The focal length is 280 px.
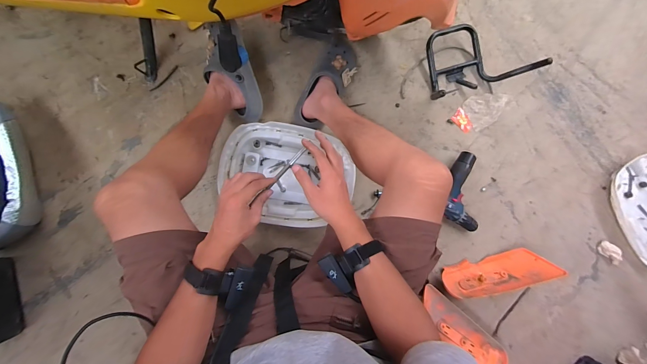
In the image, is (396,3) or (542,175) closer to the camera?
(396,3)

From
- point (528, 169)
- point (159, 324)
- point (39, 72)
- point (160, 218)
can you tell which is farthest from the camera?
point (528, 169)

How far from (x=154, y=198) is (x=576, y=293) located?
3.925 ft

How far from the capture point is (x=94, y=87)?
0.724m

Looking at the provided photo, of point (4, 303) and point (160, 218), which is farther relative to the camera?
point (4, 303)

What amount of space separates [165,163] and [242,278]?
25.3 cm

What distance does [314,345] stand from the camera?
1.212 ft

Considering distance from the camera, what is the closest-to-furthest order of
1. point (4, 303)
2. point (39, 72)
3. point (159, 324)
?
point (159, 324) < point (4, 303) < point (39, 72)

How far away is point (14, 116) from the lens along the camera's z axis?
0.645 meters

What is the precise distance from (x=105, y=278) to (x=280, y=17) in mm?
743

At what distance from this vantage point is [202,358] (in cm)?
42.1

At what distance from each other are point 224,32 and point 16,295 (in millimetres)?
756

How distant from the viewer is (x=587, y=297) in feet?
2.868

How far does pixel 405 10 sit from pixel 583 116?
81.1 cm

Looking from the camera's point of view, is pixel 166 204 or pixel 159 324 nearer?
pixel 159 324

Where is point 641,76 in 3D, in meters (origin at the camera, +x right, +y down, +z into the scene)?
(1.098, -0.363, 0.963)

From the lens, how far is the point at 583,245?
0.890 meters

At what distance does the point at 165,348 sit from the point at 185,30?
78.3cm

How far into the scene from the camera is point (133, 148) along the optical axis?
72.4 cm

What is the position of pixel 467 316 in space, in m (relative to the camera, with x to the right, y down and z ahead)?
(0.410, 0.383, 0.794)

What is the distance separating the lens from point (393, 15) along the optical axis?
0.555 meters

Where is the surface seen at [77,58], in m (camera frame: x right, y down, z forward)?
(-0.645, -0.324, 0.732)

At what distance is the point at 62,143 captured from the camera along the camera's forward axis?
70.1cm
